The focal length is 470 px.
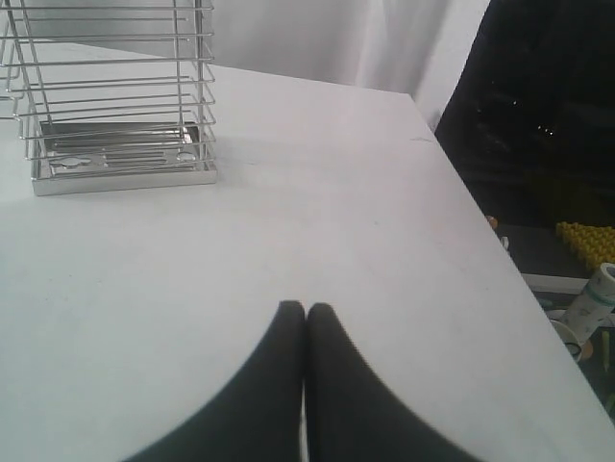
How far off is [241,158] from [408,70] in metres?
0.388

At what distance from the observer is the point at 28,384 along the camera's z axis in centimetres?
25.5

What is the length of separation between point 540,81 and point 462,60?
29.8 cm

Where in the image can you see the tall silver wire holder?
[120, 173]

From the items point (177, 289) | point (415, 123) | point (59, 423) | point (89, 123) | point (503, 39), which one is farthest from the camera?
point (503, 39)

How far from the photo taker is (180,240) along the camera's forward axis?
36.2cm

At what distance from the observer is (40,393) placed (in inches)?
9.94

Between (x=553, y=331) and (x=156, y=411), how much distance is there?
26.8cm

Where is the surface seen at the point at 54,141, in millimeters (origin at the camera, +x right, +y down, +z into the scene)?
(-234, -65, 442)

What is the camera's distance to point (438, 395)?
0.925 ft

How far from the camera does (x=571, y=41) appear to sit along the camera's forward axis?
0.888m

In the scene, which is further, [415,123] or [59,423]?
[415,123]

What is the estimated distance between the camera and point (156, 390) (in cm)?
26.2

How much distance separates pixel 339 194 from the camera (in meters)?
0.440

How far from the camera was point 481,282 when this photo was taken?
0.370 meters

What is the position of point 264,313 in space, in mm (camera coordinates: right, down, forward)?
(-28, 68, 315)

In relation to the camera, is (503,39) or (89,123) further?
(503,39)

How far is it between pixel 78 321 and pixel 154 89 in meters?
0.353
